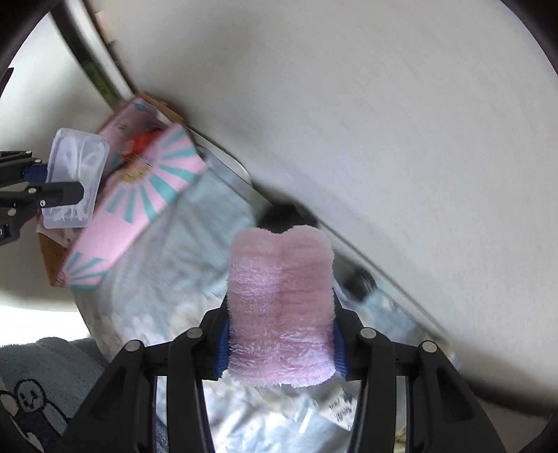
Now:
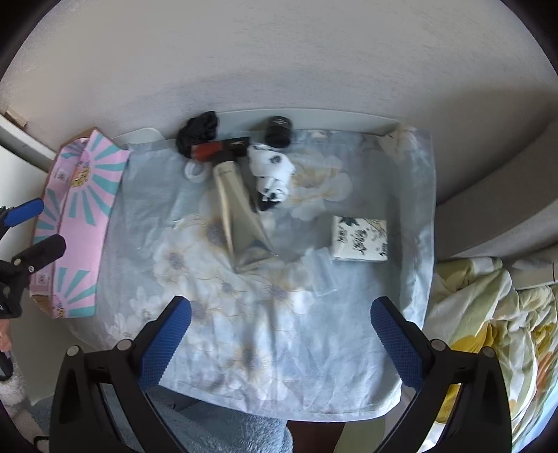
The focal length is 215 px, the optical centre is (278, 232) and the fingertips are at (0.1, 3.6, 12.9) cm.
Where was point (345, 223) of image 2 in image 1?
[344, 399]
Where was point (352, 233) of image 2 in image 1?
[342, 407]
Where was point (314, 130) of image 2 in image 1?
[386, 298]
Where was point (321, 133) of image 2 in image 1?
[390, 305]
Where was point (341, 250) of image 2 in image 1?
[326, 412]
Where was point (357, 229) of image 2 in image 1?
[348, 406]
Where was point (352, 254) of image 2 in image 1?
[330, 417]
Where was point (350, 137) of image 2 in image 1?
[406, 323]
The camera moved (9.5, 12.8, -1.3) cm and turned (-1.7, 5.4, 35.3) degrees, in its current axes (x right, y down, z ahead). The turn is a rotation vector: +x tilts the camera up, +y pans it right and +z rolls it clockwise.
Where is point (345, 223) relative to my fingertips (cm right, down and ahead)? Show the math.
Same point in image 1: (344, 399)
Lens distortion: too large to triangulate
Depth ≈ 23.5 cm
Right of the camera ≈ 7.7 cm
Down from the camera ≈ -1.0 cm
From the fingertips = (right, down, depth) − fingertips = (7.7, -1.0, 23.5) − (0.1, 3.6, 12.9) = (7.6, -4.6, 10.6) cm
Is that point where the fingertips would close? no
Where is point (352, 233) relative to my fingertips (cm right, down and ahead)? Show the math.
Same point in image 1: (342, 407)
Lens distortion: too large to triangulate
Depth ≈ 23.4 cm
Right of the camera ≈ 8.4 cm
Down from the camera ≈ 0.1 cm
From the fingertips = (right, down, depth) − fingertips = (8.4, 0.1, 23.4) − (0.1, 3.6, 12.9) = (8.3, -3.5, 10.5) cm
Is that point where the fingertips would close? no
